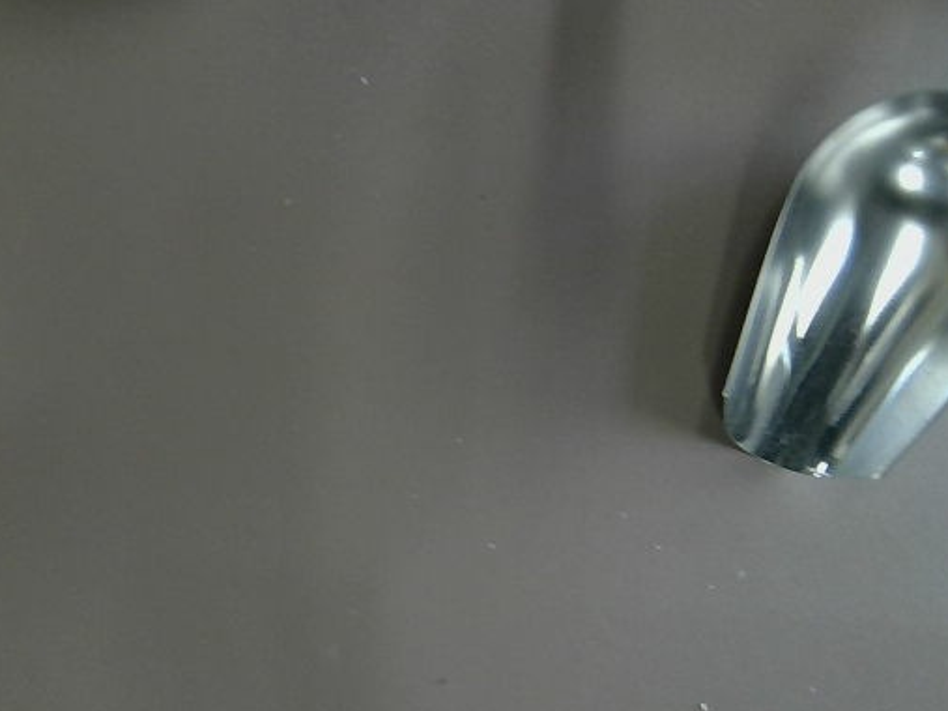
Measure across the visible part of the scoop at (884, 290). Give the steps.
Physical size ≈ 14.5 cm
Edge pixels: (829, 473), (946, 90)
Apparent size = √((946 − 829)² + (473 − 90)²) = 400 px
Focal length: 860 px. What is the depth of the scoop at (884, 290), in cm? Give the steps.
Distance from the camera = focal length × physical size / apparent size = 860 × 14.5 / 400 = 31.2 cm
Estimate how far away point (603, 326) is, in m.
0.35
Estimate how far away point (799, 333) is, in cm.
32.5
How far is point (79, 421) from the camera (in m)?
0.34
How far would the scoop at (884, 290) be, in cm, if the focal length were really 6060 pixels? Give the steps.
Distance from the camera = focal length × physical size / apparent size = 6060 × 14.5 / 400 = 219.7 cm
